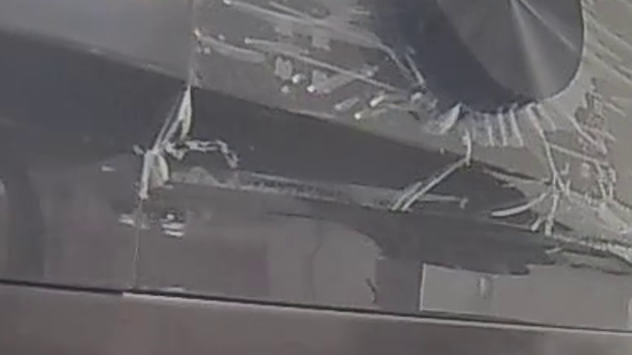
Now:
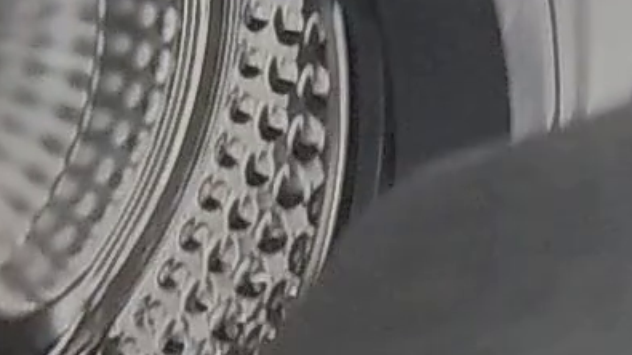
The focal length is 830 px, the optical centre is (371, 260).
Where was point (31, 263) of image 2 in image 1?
out of view
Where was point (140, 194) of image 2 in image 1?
out of view
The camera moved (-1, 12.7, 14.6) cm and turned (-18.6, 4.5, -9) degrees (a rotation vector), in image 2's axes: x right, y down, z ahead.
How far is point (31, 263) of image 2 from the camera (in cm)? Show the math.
Match in image 1: out of view, so can't triangulate
Estimated depth ≈ 46.3 cm
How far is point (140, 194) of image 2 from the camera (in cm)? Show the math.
Match in image 1: out of view, so can't triangulate
Estimated depth ≈ 48.5 cm
